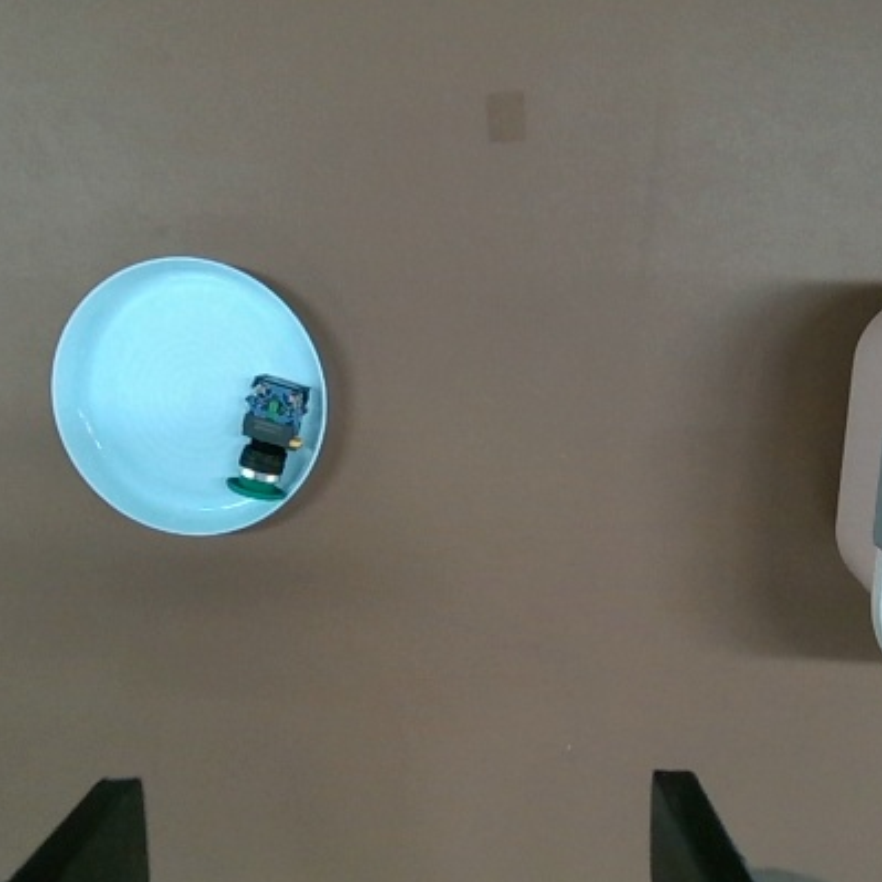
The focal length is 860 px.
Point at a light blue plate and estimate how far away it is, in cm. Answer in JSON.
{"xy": [164, 348], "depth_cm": 57.4}
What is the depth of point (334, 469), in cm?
58.7
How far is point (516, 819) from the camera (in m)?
0.633
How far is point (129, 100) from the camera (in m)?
0.545
